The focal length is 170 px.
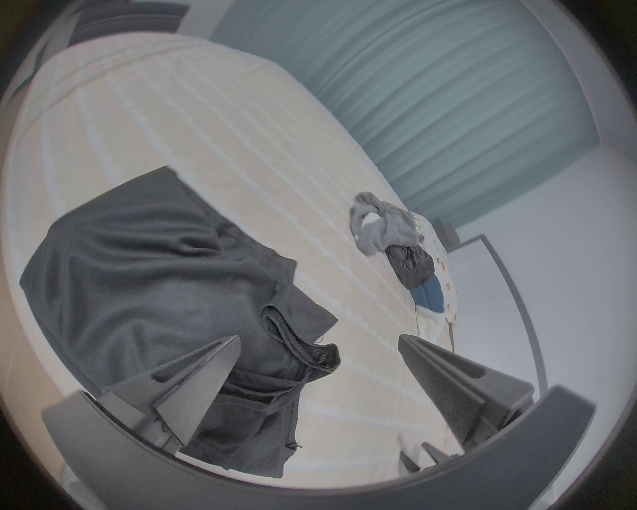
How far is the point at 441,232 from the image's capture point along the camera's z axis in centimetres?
134.2

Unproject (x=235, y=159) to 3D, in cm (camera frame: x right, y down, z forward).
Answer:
(-13.5, -15.7, 24.5)

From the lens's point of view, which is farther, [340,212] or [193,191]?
[340,212]

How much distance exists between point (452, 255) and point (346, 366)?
1.37 metres

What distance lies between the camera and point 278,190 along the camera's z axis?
287 millimetres

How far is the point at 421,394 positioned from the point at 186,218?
636mm

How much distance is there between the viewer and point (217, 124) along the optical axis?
0.798ft

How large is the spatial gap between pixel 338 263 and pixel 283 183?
0.600 feet

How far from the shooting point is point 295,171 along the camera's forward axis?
1.140 ft

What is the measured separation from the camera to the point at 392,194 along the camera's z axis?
102.3 centimetres

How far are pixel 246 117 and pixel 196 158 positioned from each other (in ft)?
0.68

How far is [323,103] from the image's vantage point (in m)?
1.15

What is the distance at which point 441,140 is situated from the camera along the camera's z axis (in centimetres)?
100.8

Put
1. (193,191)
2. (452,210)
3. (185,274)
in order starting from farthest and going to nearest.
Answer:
(452,210), (193,191), (185,274)

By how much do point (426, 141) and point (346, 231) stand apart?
1344 millimetres

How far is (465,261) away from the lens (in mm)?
1006

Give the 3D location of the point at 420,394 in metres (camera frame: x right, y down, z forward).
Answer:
(0.285, 0.387, 0.351)

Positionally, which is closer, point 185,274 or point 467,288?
point 185,274

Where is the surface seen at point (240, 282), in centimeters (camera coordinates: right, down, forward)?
(-7.7, 2.7, 16.1)

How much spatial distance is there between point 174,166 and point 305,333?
0.27 meters

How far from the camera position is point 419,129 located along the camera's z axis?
1035mm

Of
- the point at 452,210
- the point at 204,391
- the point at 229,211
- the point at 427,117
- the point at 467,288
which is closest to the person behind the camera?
the point at 204,391

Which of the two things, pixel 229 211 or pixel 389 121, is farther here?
pixel 389 121
